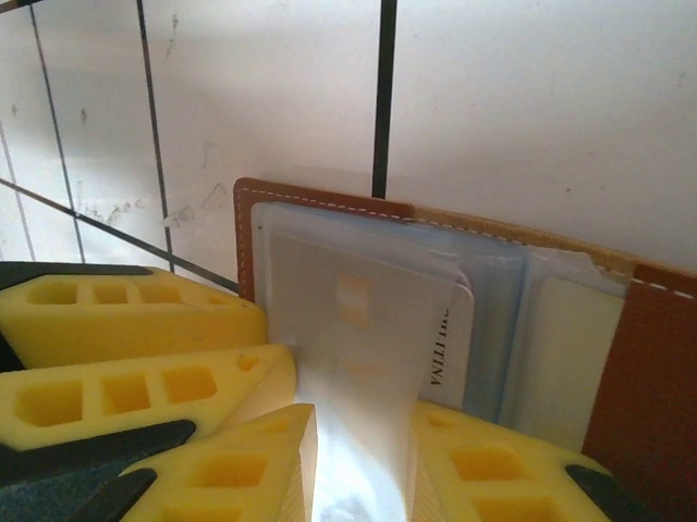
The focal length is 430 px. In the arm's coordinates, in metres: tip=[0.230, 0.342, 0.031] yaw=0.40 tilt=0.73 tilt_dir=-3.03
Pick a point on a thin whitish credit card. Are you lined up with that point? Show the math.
Thin whitish credit card: pixel (354, 327)
Where the gripper would land if lowered vertically: (370, 414)
Error right in the image ≈ -0.005 m
Error up in the image ≈ 0.019 m
Image right, in the arm's axes = (cos(yaw), sin(yaw)) = (cos(0.40), sin(0.40)) = (0.921, 0.389)
Image up, in the arm's axes = (-sin(yaw), cos(yaw)) = (-0.389, 0.921)
Move = error right × image right + error up × image up = -0.005 × (0.921, 0.389) + 0.019 × (-0.389, 0.921) = (-0.012, 0.016) m
Target = tip + move = (0.230, 0.342) + (-0.012, 0.016) = (0.218, 0.358) m
Length of the move = √((-0.012)² + 0.016²) = 0.02000 m
Lined up (within 0.02 m)? 0.02000 ≥ 0.02, so no
